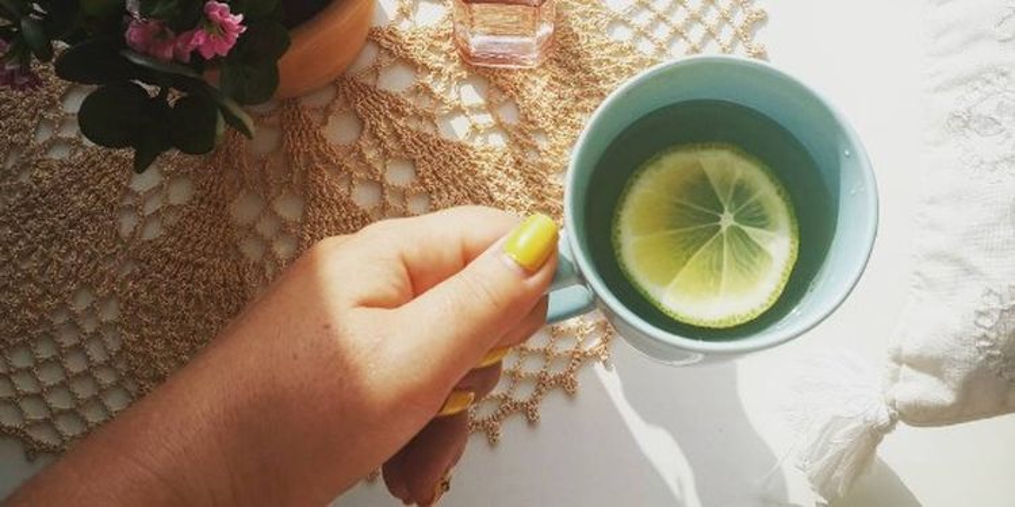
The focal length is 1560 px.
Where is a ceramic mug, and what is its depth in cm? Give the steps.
Pixel: (707, 119)
Edge pixels: (560, 249), (864, 152)
Apparent span = √((864 - 560)² + (249 - 152)²) = 319 px
Actual span ≈ 8.8 cm
Depth = focal length · actual span / apparent span = 1560 · 8.8 / 319 = 43.0 cm
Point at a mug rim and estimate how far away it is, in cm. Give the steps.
Pixel: (765, 334)
Edge pixels: (565, 202), (873, 239)
Apparent span = √((873 - 565)² + (239 - 202)²) = 310 px
Actual span ≈ 7.9 cm
Depth = focal length · actual span / apparent span = 1560 · 7.9 / 310 = 39.8 cm
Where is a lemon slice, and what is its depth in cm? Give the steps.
Pixel: (707, 234)
Edge pixels: (643, 165), (772, 304)
Apparent span = √((772 - 643)² + (304 - 165)²) = 190 px
Actual span ≈ 5.5 cm
Depth = focal length · actual span / apparent span = 1560 · 5.5 / 190 = 45.2 cm
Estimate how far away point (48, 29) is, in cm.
42.7
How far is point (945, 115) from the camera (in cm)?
49.4
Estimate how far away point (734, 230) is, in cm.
45.5
